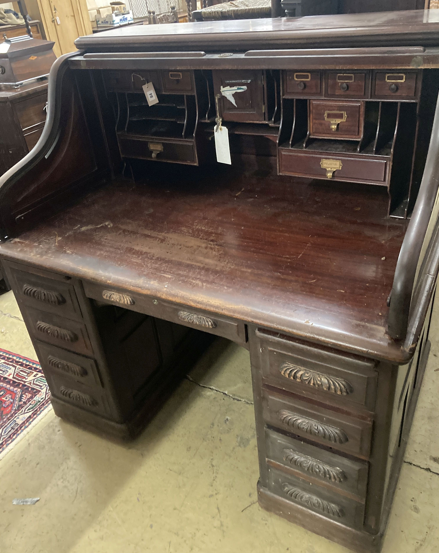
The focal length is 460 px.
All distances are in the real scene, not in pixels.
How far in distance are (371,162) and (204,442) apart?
3.97ft

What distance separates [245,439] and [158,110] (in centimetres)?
132

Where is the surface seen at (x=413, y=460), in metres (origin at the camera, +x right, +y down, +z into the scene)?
(0.71, 0.67, 1.69)

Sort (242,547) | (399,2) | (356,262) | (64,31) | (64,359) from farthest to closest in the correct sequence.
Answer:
(64,31)
(399,2)
(64,359)
(242,547)
(356,262)

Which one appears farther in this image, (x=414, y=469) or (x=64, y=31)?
(x=64, y=31)

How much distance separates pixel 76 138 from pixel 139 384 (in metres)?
0.98

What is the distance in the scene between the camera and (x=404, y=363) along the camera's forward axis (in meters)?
0.93

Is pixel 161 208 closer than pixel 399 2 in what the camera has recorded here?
Yes

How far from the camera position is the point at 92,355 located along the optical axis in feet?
5.36

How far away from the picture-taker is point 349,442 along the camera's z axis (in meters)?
1.19

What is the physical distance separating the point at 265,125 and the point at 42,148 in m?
0.76

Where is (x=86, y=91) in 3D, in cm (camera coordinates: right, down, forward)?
(-49, -68, 168)

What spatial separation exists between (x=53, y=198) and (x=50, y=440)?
0.98 meters

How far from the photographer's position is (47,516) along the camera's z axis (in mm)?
1608

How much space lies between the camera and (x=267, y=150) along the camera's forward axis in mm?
1737

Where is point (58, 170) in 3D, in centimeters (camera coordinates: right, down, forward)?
(-57, -38, 165)

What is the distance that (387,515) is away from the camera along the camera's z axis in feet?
4.79

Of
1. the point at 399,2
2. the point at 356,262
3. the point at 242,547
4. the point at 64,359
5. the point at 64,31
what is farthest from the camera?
the point at 64,31

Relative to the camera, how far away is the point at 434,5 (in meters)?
2.33

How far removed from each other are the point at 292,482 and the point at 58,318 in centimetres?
94

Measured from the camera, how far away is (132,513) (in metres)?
1.59

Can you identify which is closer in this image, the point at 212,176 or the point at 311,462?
the point at 311,462

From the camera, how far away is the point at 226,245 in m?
1.35
